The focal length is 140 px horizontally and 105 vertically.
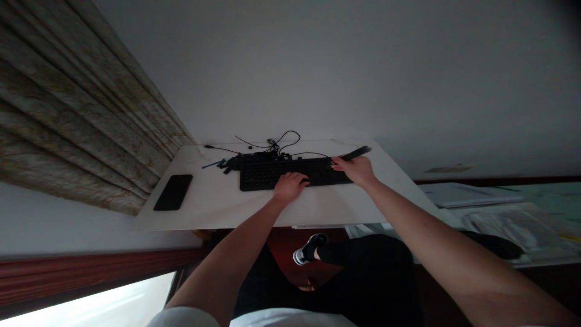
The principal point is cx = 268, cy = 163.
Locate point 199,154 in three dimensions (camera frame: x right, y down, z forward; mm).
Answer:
(-284, -49, 587)

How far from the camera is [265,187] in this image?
47.5 centimetres

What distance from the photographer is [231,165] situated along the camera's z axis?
547mm

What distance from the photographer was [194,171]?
53.2 centimetres

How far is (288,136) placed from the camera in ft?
2.008

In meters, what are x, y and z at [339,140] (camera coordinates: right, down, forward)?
(0.303, -0.127, 0.604)

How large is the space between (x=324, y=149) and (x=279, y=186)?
0.979 feet

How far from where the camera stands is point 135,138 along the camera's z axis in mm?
395

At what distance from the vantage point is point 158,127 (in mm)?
479

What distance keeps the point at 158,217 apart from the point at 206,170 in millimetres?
228

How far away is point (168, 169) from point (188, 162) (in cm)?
7.6

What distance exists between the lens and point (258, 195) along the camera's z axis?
463 millimetres

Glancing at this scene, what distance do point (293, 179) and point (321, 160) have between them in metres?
0.188

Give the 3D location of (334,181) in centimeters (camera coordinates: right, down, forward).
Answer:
(21.8, 8.0, 46.8)

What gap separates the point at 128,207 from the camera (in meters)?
0.423

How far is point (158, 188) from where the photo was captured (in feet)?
1.592
